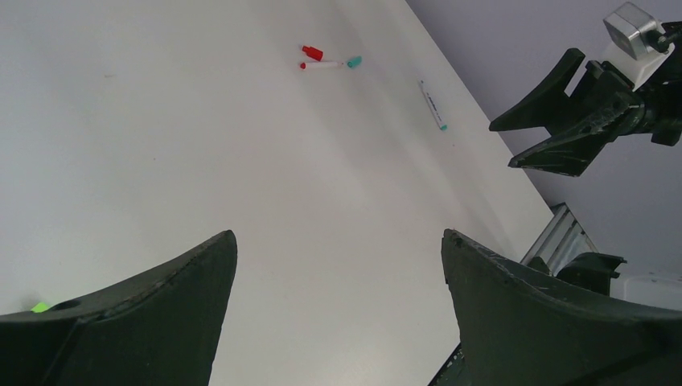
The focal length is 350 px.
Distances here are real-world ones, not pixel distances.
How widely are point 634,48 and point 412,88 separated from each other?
38.0 cm

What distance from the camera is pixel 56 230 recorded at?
317 mm

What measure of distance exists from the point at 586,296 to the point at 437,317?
45.0 cm

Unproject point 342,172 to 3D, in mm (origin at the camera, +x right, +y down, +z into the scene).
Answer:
(-1, -32, 507)

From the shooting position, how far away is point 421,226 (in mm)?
543

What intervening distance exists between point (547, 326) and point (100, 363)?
0.294 feet

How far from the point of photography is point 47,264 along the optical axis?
11.98 inches

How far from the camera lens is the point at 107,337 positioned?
0.07 metres

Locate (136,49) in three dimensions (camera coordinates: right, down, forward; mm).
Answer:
(-255, -178, 422)

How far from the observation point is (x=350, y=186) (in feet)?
1.66

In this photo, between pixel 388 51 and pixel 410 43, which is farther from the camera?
pixel 410 43

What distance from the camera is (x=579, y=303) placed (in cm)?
7.0

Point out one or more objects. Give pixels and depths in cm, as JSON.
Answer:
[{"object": "teal-ended pen", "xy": [431, 105], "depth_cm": 67.7}]

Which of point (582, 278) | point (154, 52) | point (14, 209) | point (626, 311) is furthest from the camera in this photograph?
point (582, 278)

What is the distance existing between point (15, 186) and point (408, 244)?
45.4 centimetres

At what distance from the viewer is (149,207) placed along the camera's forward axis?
362 mm

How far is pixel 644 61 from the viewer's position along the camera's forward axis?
335mm

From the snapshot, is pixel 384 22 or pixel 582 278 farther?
pixel 384 22
